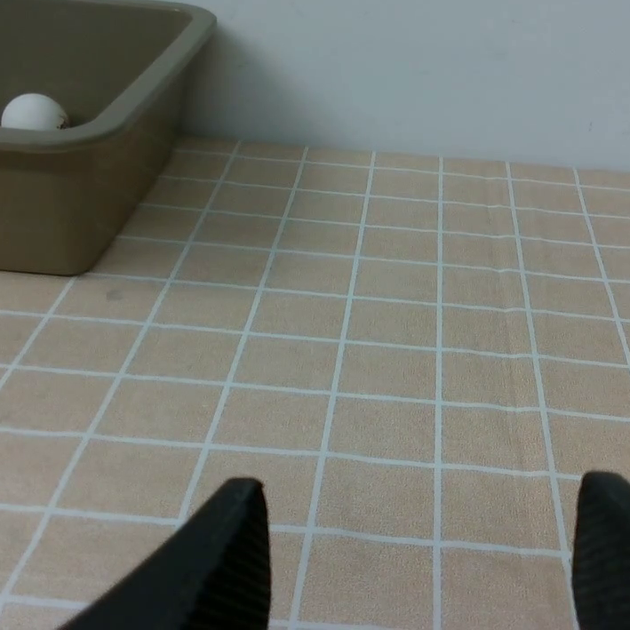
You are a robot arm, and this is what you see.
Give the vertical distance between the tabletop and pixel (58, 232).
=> 3.3 cm
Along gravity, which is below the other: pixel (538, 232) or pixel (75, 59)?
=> Pixel (538, 232)
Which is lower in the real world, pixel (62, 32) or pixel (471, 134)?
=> Pixel (471, 134)
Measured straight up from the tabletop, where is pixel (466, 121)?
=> 2.6 cm
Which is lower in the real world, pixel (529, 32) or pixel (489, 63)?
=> Pixel (489, 63)
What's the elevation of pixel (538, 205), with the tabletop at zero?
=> 0.0 cm
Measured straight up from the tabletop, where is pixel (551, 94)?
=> 5.0 cm
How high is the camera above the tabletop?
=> 24.2 cm
